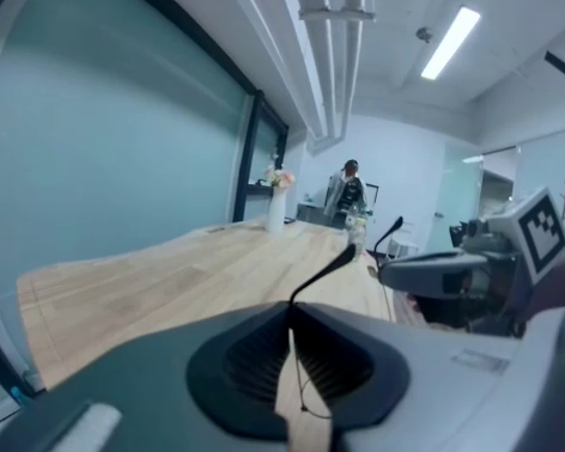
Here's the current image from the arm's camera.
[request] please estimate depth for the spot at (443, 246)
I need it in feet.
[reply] 9.1 feet
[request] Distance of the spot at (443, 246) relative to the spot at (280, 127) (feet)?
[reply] 11.8 feet
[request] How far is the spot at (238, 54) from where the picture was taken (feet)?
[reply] 2.8 feet
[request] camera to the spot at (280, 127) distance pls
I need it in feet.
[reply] 6.7 feet
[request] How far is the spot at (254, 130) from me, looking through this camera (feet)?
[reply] 4.7 feet
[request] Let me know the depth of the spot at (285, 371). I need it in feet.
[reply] 0.7 feet
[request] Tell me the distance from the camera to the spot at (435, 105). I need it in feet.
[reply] 8.0 feet
